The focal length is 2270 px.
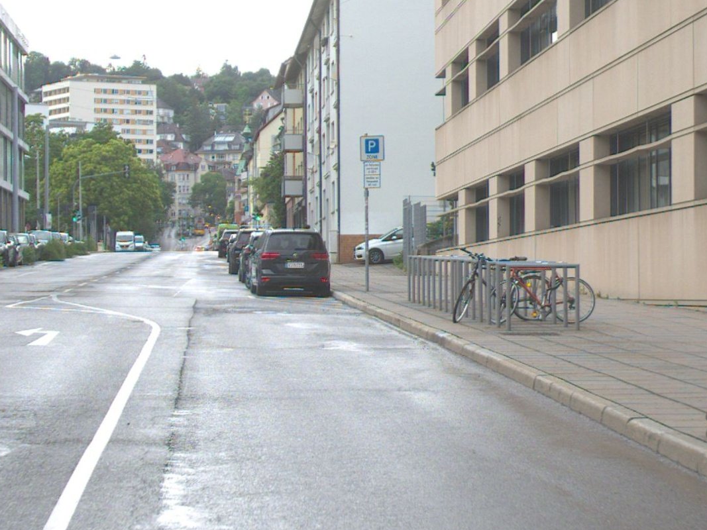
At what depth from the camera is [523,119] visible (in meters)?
60.3

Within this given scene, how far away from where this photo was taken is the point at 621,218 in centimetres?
4548

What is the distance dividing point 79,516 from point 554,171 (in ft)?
142

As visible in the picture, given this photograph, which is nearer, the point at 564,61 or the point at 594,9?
the point at 594,9

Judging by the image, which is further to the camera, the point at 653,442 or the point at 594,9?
the point at 594,9

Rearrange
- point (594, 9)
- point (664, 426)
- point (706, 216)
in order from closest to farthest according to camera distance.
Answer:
point (664, 426), point (706, 216), point (594, 9)

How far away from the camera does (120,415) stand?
18067 mm

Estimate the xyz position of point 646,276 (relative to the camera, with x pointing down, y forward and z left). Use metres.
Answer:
(0.22, 42.90, -5.54)

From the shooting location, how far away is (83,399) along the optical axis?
1953 centimetres

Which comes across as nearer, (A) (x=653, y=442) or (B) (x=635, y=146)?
(A) (x=653, y=442)

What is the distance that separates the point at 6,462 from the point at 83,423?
2.65m

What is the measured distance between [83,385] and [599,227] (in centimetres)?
2809

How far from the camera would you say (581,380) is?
19975 mm

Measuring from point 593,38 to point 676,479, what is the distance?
3560 cm

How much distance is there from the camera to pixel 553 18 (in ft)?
187

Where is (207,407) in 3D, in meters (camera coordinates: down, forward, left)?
(1.17, 18.90, 1.22)

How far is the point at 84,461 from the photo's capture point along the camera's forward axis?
14770 mm

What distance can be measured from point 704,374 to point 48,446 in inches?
282

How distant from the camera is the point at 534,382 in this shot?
2144cm

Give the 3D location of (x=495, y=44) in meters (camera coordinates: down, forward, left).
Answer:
(-6.45, 66.73, -4.17)

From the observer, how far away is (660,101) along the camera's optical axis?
41.3 meters

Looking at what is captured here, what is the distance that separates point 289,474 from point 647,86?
2945 centimetres

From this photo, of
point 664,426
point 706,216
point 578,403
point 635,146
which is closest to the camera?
point 664,426
